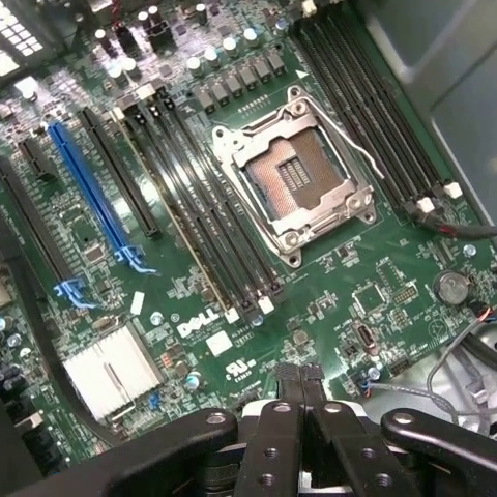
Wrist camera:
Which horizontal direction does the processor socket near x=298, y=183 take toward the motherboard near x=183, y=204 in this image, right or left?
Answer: left
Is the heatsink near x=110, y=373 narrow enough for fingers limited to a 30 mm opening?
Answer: no
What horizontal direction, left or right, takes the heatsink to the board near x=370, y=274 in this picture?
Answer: right
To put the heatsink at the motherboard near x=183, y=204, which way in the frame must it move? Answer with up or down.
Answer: up
